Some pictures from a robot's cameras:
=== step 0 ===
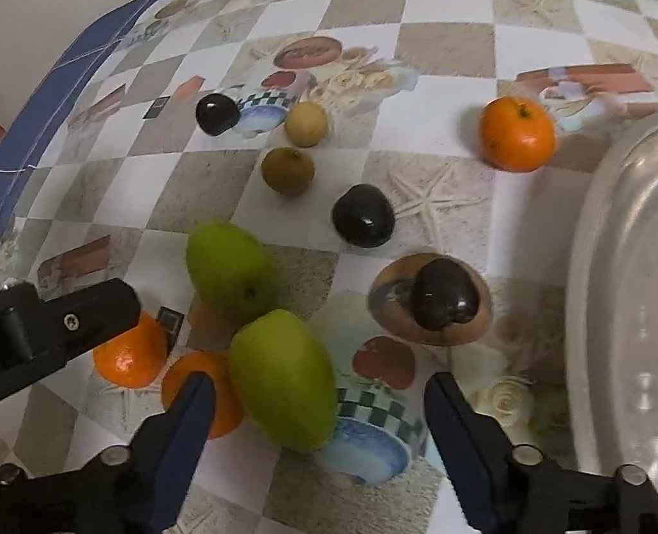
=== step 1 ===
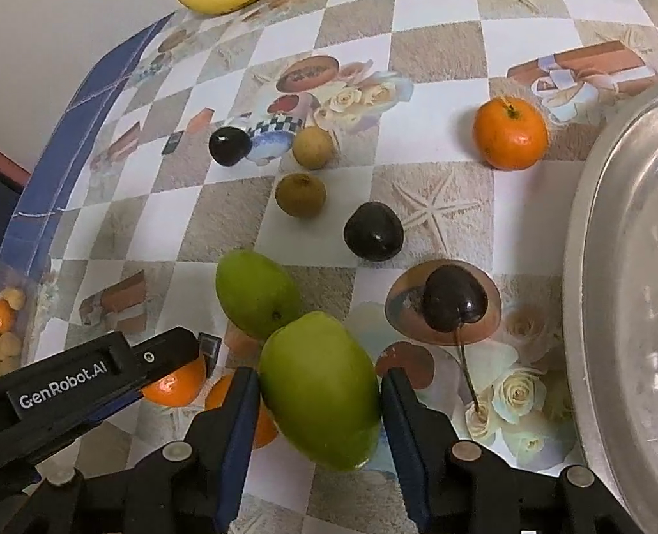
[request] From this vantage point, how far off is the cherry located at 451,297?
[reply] It's 0.149 m away.
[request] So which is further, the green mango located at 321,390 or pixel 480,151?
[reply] Pixel 480,151 is further.
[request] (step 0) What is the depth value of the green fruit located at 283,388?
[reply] 0.127 m, roughly.
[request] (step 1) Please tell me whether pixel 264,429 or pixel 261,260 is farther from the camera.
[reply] pixel 261,260
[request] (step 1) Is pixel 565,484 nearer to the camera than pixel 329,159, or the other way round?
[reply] Pixel 565,484 is in front.
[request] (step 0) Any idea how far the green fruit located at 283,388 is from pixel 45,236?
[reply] ~0.284 m
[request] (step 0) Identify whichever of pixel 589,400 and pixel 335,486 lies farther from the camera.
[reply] Pixel 335,486 lies farther out.
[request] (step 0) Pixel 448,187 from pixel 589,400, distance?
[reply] They're about 0.116 m apart.
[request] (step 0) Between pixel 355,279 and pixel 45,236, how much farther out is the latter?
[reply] Depth difference is 0.102 m.
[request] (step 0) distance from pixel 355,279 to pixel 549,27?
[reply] Around 0.222 m, point to point.
